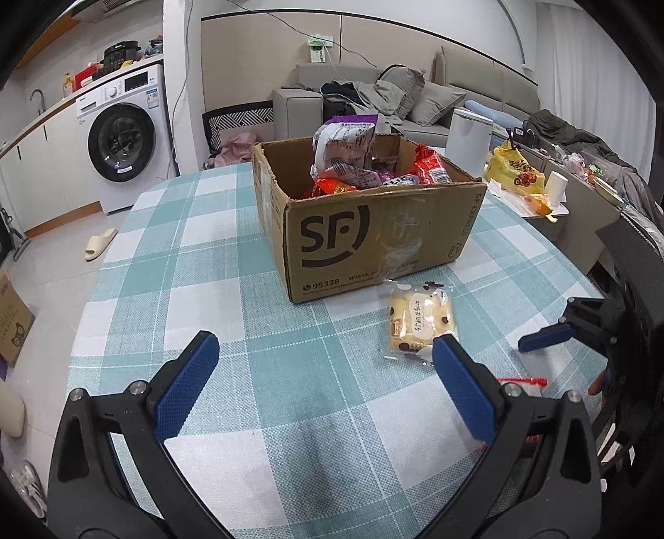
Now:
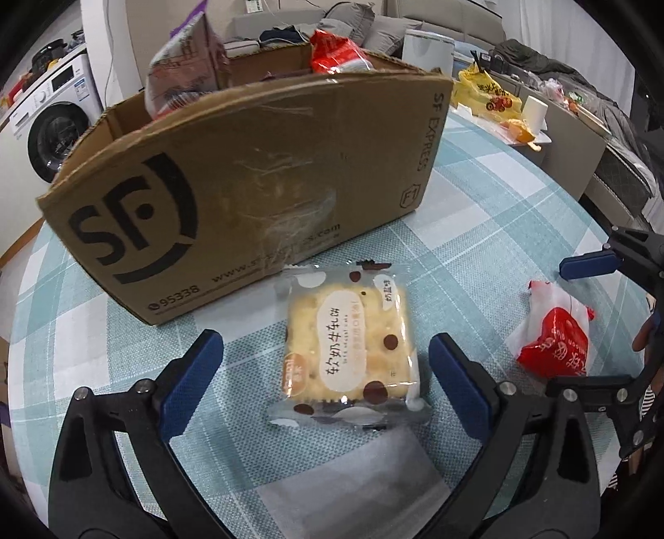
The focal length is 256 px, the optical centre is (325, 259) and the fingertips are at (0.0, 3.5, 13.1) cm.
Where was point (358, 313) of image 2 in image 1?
[429, 305]
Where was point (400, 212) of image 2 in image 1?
[447, 259]
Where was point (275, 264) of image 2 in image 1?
[381, 276]
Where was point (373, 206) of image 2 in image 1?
[435, 253]
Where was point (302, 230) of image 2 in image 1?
[401, 259]
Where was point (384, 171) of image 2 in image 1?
[445, 234]
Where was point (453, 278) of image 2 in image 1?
[476, 300]
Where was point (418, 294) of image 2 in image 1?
[456, 304]
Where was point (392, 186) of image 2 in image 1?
[446, 242]
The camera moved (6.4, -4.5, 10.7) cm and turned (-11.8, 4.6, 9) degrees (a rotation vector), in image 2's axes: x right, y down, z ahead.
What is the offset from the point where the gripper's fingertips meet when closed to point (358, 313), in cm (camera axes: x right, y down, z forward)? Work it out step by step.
Same point in image 1: (429, 305)
Lens distortion: small
Corrected for the turn = (429, 305) rotated by (11.8, -4.6, -9) degrees = (407, 237)
Parallax in y = 237 − 313 = -76 px
Pixels from centre = 237 − 259 = -22 px
Depth = (focal length × move down − pixels from centre × move ahead) / parallax = (256 × (-4.5) − (-22) × 10.7) / (-76) = (-1152 − (-235.4)) / (-76) = -916.6 / (-76) = 12.1 cm
Right of the camera = (x − centre x) × depth / focal length = (358 − 325) × 12.1 / 256 = 1.6 cm
Down from the camera = (y − centre y) × depth / focal length = (313 − 259) × 12.1 / 256 = 2.6 cm
Offset = (right, down, depth) − fingertips = (1.6, 2.6, 12.1) − (0.0, 3.5, 13.1) = (1.6, -0.9, -1.0) cm
Would the fingertips close on that exact spot? maybe
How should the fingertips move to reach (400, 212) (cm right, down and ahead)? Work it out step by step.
Same point in image 1: (447, 259)
Lens distortion: small
Corrected for the turn = (447, 259) rotated by (11.8, -4.6, -9) degrees = (420, 189)
Parallax in y = 189 − 212 = -23 px
Pixels from centre = 189 − 259 = -70 px
Depth = (focal length × move down − pixels from centre × move ahead) / parallax = (256 × (-4.5) − (-70) × 10.7) / (-23) = (-1152 − (-749)) / (-23) = -403 / (-23) = 17.5 cm
Right of the camera ≈ 5.3 cm
Down from the camera ≈ -3.4 cm
Offset = (right, down, depth) − fingertips = (5.3, -3.4, 17.5) − (0.0, 3.5, 13.1) = (5.3, -6.9, 4.4) cm
Would the fingertips close on that exact spot? no
